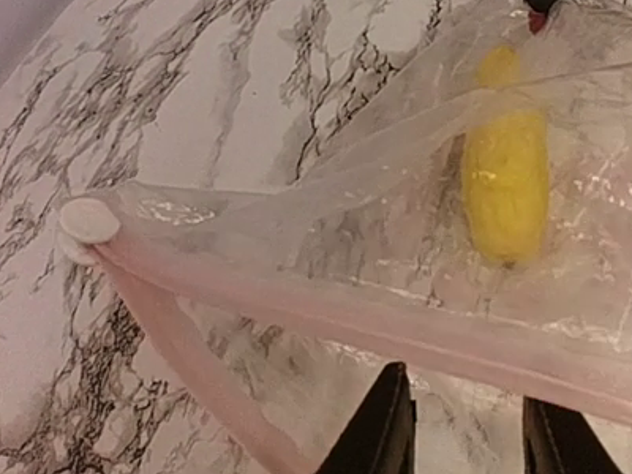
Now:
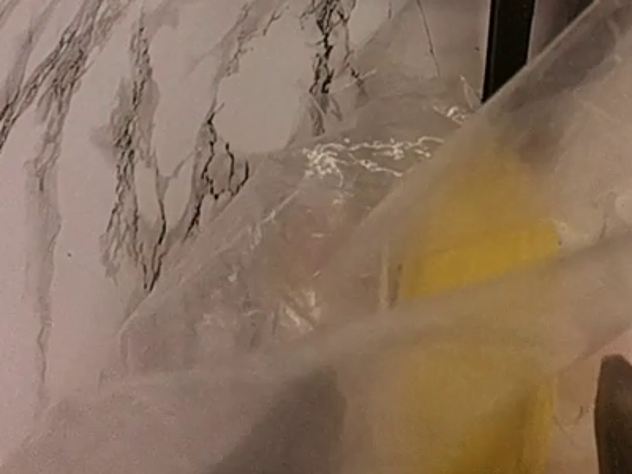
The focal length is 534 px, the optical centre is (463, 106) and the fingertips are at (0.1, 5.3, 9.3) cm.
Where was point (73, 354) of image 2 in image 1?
[249, 146]
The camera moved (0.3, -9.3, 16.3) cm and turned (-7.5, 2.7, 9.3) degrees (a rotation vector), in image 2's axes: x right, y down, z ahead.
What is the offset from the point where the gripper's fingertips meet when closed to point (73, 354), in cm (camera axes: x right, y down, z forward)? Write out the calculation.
Match in image 1: (249, 146)
Lens distortion: too large to triangulate
Depth ≈ 15.9 cm
Right of the camera ≈ -15.7 cm
Down from the camera ≈ 10.0 cm
From the fingertips = (right, down, depth) - fingertips = (-15.7, 10.0, 15.9) - (0.1, 5.3, 9.3) = (-15.8, 4.7, 6.6) cm
Between the fingers? no
